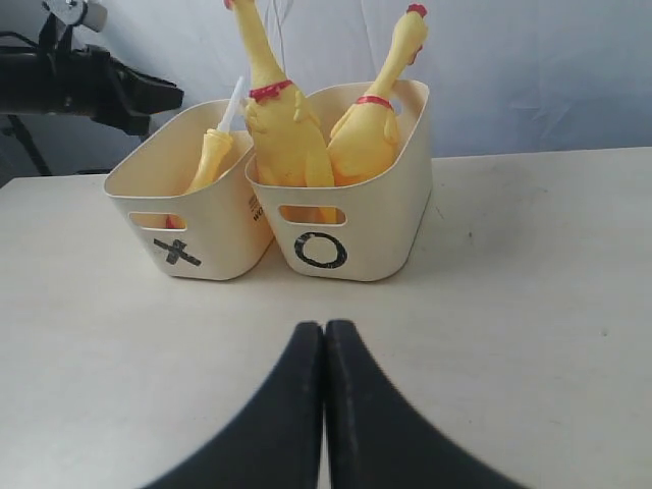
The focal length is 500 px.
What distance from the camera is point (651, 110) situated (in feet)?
2.37

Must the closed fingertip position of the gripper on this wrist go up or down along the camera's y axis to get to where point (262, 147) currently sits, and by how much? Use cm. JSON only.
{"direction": "up", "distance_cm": 11.5}

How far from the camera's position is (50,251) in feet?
2.62

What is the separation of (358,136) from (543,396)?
1.083ft

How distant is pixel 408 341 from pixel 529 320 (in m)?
0.12

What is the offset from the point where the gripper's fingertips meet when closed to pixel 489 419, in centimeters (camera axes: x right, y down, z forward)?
(13.5, 12.8, 29.3)

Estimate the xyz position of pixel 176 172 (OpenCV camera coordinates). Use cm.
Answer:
(-21.3, -7.3, 72.2)

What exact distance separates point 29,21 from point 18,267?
0.60m

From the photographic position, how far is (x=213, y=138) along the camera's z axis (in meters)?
0.69

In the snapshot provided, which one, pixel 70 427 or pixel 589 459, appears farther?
pixel 70 427

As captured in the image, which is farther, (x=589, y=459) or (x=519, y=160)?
(x=519, y=160)

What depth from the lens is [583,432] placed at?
388 millimetres

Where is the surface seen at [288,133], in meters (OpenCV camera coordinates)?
(-0.039, -0.095, 0.530)

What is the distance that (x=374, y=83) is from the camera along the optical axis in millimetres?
633

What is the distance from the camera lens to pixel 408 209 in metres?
0.55

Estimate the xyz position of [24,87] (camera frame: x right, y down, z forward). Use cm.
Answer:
(-26.5, -12.0, 44.7)

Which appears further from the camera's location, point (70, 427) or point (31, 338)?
point (31, 338)

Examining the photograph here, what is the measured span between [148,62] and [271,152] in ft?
1.98

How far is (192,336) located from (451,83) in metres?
0.55

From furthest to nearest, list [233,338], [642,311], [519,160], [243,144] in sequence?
[243,144] → [519,160] → [233,338] → [642,311]

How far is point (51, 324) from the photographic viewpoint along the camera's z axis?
65.1 centimetres

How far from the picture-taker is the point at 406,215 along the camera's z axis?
1.812ft

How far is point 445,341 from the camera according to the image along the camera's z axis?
48.3 centimetres

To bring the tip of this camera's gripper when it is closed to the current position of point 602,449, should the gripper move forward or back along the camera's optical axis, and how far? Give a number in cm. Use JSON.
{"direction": "forward", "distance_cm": 25.5}

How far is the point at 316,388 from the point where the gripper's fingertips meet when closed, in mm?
33

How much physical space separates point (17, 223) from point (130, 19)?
0.43 meters

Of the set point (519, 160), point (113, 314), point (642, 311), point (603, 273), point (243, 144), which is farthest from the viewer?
point (243, 144)
